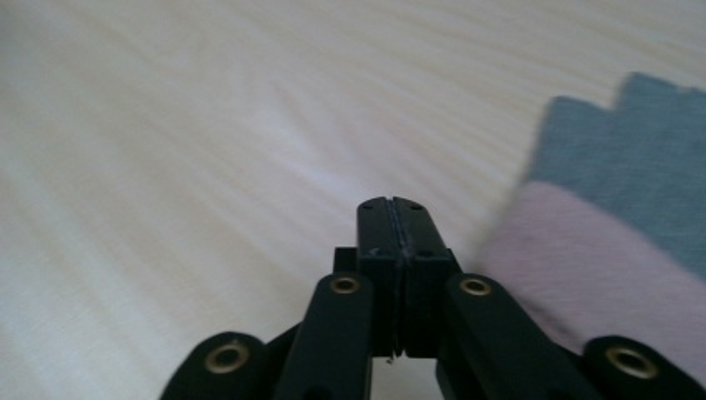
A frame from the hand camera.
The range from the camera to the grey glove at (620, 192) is 6.5 in.
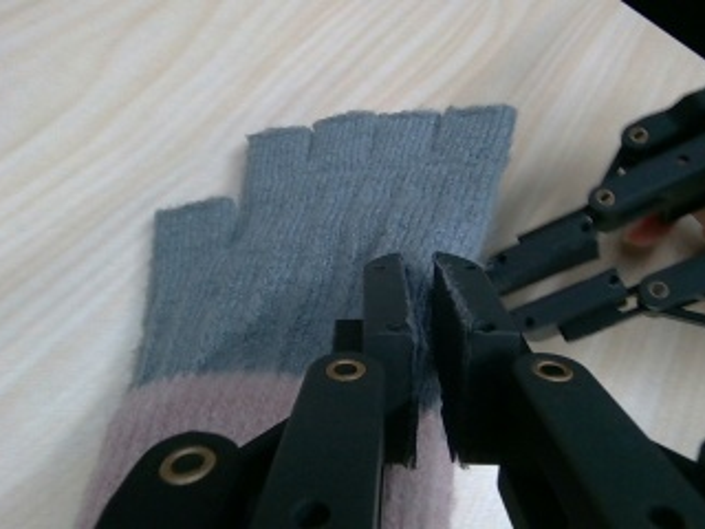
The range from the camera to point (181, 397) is 5.3 in.
